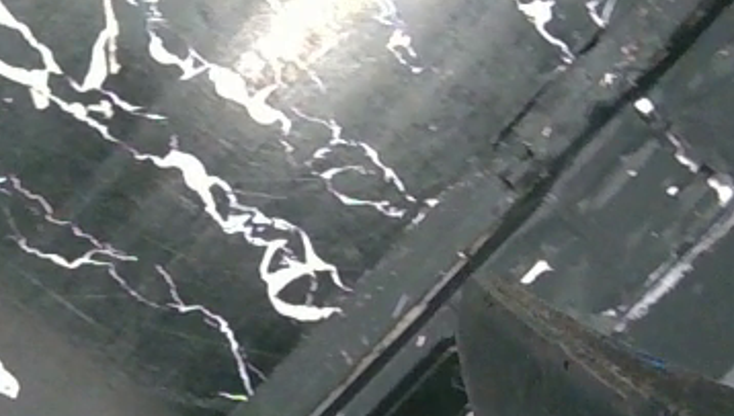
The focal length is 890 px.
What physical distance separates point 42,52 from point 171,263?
0.090 metres

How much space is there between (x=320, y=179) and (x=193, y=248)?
5.4 centimetres

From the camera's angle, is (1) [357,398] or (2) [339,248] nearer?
(2) [339,248]

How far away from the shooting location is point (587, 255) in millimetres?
379

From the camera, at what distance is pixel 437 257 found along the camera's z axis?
0.358 m

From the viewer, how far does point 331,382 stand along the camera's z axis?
36.0 centimetres

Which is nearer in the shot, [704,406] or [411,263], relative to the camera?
[704,406]

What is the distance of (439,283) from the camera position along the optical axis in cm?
36.3

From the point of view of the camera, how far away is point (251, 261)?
0.333 m

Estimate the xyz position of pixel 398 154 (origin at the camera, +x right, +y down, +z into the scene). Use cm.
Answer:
(1.0, -2.0, 33.9)

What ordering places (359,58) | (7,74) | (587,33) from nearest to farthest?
(7,74) → (359,58) → (587,33)

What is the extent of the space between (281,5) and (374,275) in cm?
11.0

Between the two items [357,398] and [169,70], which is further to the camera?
[357,398]

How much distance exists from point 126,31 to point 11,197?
0.235 ft

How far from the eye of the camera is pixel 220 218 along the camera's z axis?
324 millimetres

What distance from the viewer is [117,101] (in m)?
0.301

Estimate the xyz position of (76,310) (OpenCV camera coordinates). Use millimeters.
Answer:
(-107, 38, 316)

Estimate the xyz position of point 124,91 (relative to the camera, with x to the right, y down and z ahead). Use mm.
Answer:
(-85, -41, 301)

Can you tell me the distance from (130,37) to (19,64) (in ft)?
0.129

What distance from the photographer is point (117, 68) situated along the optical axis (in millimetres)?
298

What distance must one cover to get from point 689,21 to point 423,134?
0.116 meters

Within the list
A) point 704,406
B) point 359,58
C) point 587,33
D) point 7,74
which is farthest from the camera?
point 587,33

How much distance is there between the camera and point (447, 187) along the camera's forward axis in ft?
1.147
